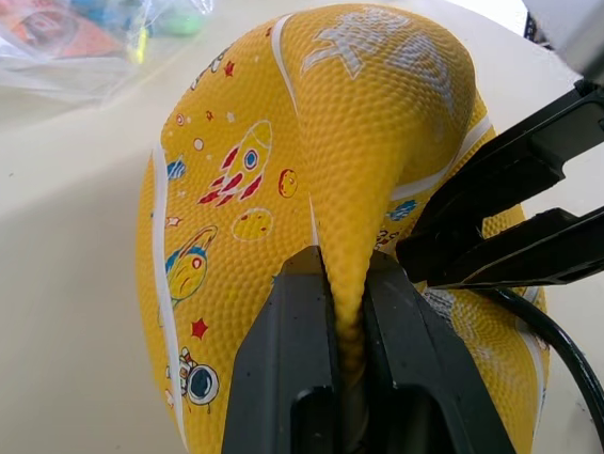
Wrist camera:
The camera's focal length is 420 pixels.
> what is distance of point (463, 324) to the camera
5.4 in.
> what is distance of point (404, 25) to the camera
4.0 in.
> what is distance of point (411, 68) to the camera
3.6 in.
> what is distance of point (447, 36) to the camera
4.3 in.
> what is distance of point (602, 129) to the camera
4.6 in.
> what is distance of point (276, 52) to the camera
4.7 in.
